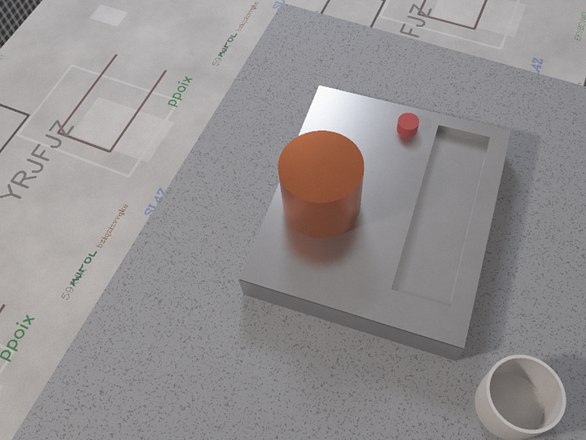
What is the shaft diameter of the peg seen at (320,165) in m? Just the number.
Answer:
0.052
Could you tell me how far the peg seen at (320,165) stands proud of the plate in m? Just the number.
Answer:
0.047
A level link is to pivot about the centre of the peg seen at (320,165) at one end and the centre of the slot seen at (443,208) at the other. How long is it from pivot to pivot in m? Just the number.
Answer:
0.081
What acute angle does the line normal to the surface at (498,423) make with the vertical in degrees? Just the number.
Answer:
90
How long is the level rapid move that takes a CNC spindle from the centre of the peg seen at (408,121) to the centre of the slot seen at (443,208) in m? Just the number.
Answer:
0.068
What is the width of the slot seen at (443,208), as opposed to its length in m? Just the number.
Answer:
0.037
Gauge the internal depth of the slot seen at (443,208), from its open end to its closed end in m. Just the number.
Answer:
0.008
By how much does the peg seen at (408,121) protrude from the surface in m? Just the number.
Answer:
0.009
